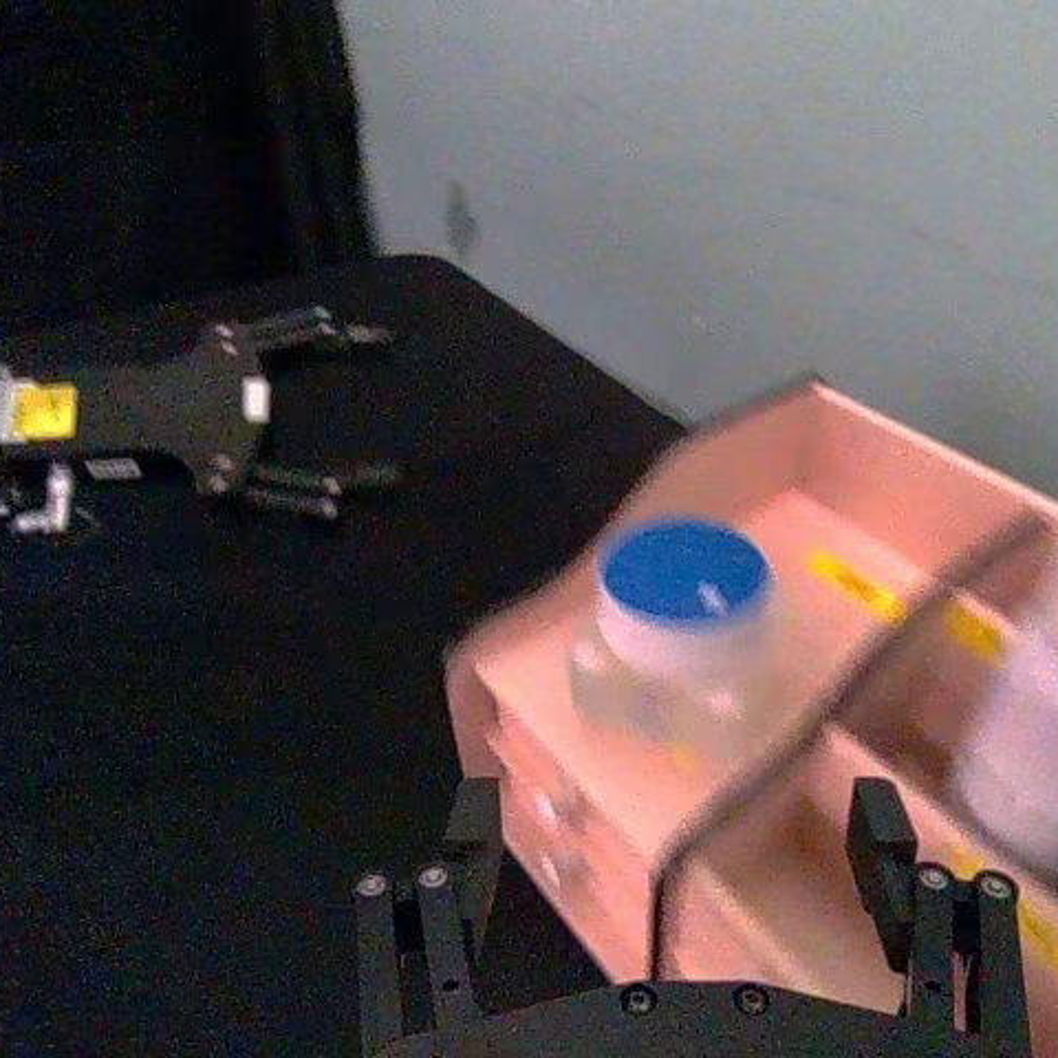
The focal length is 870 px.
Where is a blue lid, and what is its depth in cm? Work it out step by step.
Position in the image: (682, 571)
Edge pixels: (605, 566), (770, 576)
Span in pixels = √((770 - 605)² + (576 - 566)²) = 165 px
Actual span ≈ 5.0 cm
Distance from the camera = focal length × actual span / span in pixels = 870 × 5.0 / 165 = 26.4 cm
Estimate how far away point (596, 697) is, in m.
0.280
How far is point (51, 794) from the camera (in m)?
0.358
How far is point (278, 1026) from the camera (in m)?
0.290
